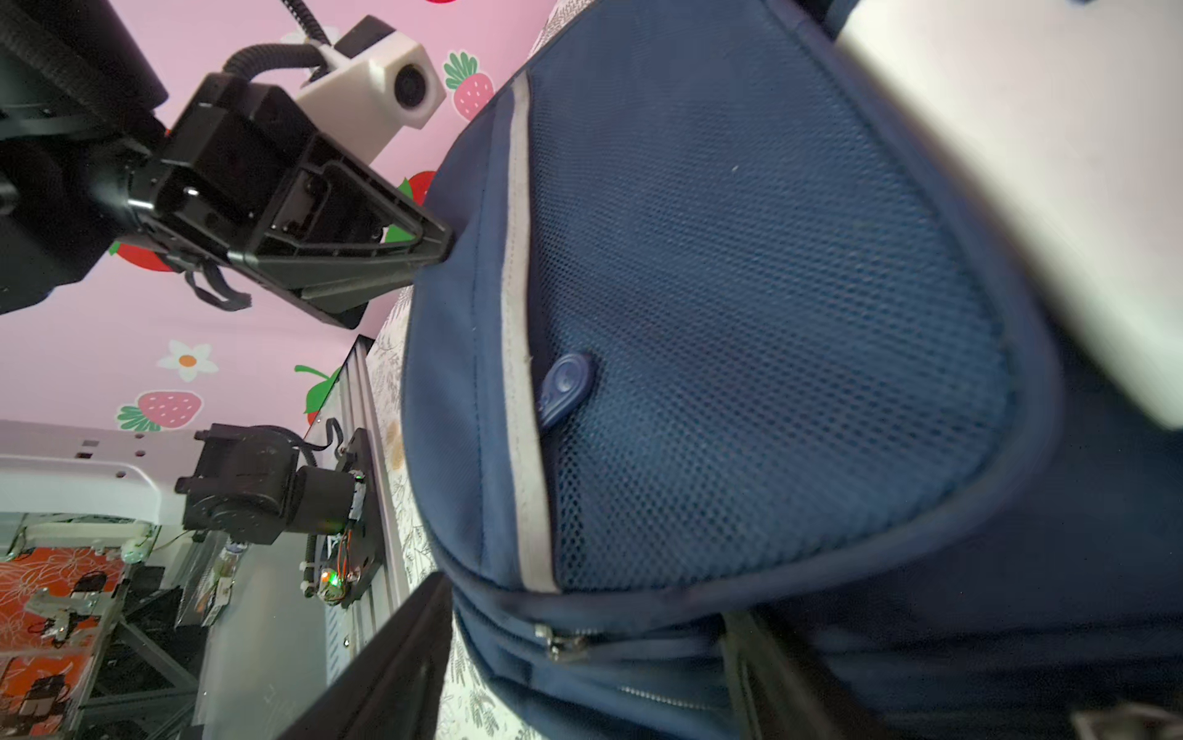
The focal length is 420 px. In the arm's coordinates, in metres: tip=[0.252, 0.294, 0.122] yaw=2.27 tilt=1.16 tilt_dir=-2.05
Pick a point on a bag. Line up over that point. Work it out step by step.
Bag: at (733, 381)
Going straight down, the gripper lands at: (580, 597)
Gap right in the image ≈ 0.046 m
Gap up in the image ≈ 0.033 m
Image right, in the arm's axes = (cos(yaw), sin(yaw)) = (cos(2.27), sin(2.27)) = (-0.644, 0.765)
Image up, in the arm's axes = (-sin(yaw), cos(yaw)) = (-0.765, -0.644)
Move = gap right · image right + gap up · image up = 0.046 · (-0.644, 0.765) + 0.033 · (-0.765, -0.644) = (-0.055, 0.014) m
New position = tip + move = (0.252, 0.294) + (-0.055, 0.014) = (0.197, 0.308) m
Length of the move = √((-0.055)² + 0.014²) = 0.057 m
Lined up already (within 0.02 m)? 0.057 ≥ 0.02, so no
